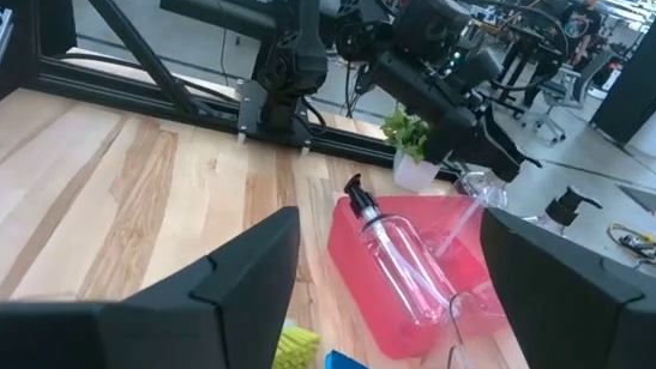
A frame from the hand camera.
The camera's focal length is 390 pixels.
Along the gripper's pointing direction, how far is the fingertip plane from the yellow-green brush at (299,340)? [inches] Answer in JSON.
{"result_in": 7}
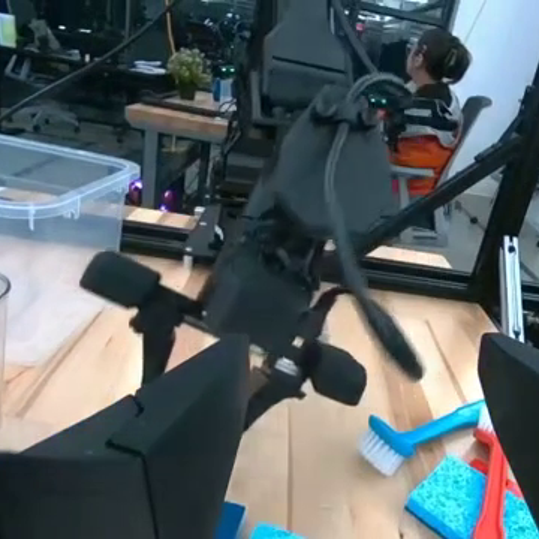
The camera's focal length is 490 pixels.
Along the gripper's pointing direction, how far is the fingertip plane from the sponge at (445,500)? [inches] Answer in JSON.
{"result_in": 7}
